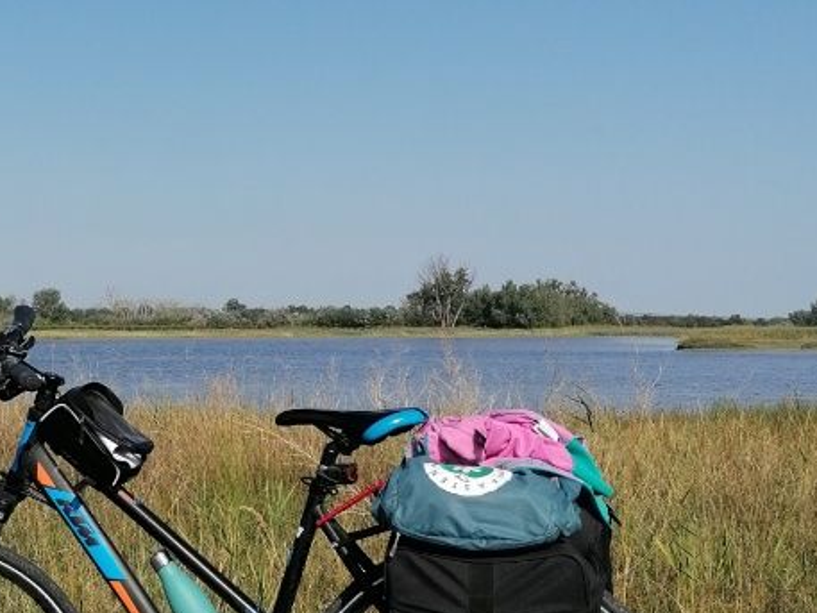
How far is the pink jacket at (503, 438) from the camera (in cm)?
356.2
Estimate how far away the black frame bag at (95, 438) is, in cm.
406.6
